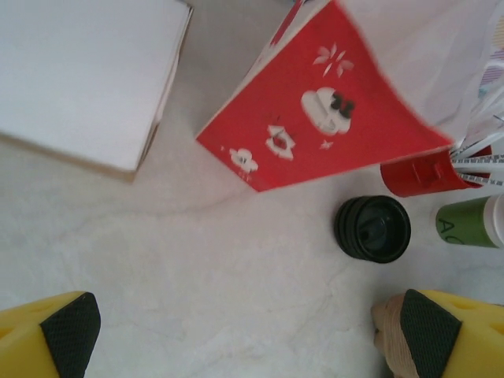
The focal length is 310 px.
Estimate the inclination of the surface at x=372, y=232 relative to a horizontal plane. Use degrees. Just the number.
1
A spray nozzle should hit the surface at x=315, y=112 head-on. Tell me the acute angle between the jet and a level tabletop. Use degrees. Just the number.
2
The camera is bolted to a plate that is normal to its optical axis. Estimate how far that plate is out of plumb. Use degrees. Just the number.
64
